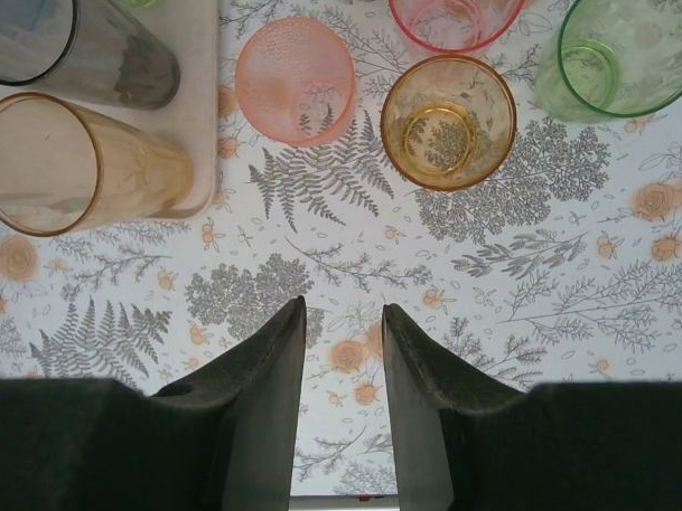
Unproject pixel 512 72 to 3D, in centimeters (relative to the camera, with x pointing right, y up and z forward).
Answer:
(13.6, 14.6, 34.5)

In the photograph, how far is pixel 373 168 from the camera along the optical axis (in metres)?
0.370

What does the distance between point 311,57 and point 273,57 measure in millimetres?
30

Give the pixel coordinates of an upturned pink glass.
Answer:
[296, 79]

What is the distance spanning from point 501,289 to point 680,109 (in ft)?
0.636

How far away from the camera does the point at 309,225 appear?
384 millimetres

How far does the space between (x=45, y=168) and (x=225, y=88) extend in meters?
0.161

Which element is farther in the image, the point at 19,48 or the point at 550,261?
the point at 550,261

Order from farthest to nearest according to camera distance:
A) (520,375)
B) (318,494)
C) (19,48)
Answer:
(318,494) > (520,375) > (19,48)

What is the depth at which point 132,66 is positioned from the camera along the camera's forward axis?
1.006 ft

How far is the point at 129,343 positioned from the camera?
1.390 ft

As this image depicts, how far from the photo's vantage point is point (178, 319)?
41.3 centimetres

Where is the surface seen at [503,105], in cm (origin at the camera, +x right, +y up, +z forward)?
(10.3, 9.5, 27.6)

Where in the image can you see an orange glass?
(449, 122)

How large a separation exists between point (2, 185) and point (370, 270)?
0.263 meters

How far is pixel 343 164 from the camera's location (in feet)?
1.225

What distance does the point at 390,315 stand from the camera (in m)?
0.126

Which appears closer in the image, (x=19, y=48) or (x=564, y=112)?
(x=19, y=48)

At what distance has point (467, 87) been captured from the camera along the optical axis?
304mm
